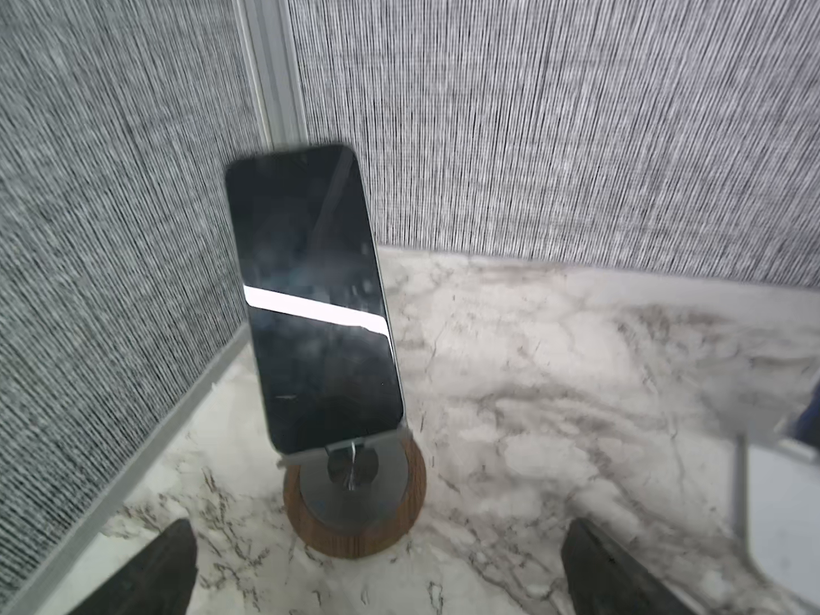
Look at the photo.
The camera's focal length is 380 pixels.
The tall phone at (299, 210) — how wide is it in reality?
7.1 centimeters
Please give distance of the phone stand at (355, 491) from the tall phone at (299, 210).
16.1 centimeters
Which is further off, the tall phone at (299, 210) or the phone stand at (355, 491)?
the phone stand
